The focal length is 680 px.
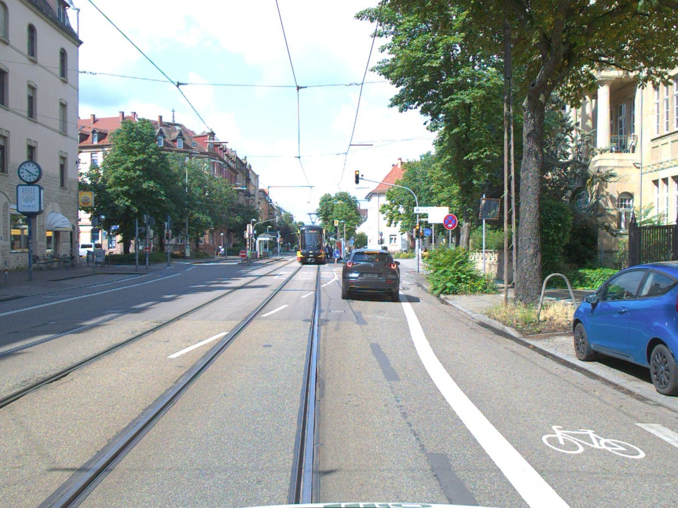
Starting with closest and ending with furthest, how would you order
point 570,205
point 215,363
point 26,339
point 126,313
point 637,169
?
point 215,363 < point 26,339 < point 126,313 < point 570,205 < point 637,169

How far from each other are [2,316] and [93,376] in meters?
9.27

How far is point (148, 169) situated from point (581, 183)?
45.4 metres

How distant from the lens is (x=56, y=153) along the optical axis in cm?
4473

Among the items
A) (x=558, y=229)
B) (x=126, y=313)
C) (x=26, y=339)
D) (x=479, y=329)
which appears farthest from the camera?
(x=558, y=229)

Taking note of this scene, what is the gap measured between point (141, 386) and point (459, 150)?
1885 centimetres

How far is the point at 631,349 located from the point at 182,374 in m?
5.69

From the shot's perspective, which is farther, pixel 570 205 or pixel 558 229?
pixel 570 205

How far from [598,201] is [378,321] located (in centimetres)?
1889

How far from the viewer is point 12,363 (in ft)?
30.1

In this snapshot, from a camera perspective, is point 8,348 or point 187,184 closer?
point 8,348

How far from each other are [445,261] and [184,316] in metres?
11.7

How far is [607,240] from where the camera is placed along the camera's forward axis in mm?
31527

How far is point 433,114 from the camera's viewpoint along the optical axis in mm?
27383

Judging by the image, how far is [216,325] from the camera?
1375cm

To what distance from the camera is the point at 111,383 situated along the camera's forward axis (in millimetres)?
7778

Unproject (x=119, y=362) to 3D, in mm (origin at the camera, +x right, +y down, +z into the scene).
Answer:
(-2966, 1398, 9259)

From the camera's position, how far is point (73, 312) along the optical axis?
16837mm

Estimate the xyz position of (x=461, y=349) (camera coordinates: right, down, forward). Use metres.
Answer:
(2.01, 1.49, 11.22)

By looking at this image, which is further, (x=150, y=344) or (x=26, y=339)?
(x=26, y=339)

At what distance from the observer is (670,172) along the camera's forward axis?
94.7 feet

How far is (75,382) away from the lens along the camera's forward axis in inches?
307

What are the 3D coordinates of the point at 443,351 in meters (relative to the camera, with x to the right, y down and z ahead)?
(1.64, 1.47, 10.84)
